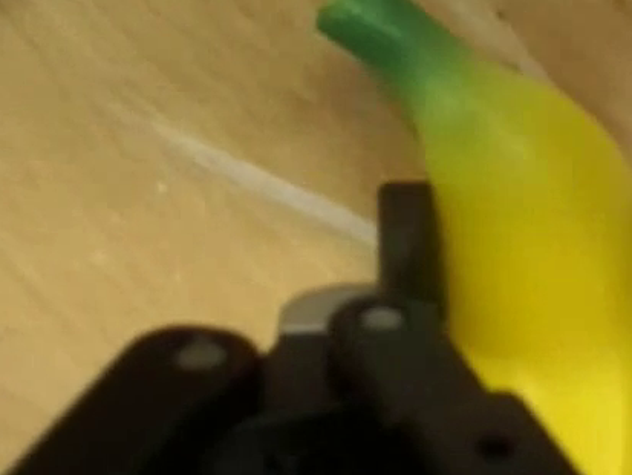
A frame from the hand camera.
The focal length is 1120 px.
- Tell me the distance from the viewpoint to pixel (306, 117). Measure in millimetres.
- 175 millimetres
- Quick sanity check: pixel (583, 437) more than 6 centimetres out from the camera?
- yes
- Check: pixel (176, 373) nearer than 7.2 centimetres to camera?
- no
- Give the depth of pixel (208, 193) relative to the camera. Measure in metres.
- 0.178 metres
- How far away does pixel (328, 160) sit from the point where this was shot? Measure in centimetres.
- 17.7 centimetres
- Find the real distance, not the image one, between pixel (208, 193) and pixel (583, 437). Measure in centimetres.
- 6.8 centimetres
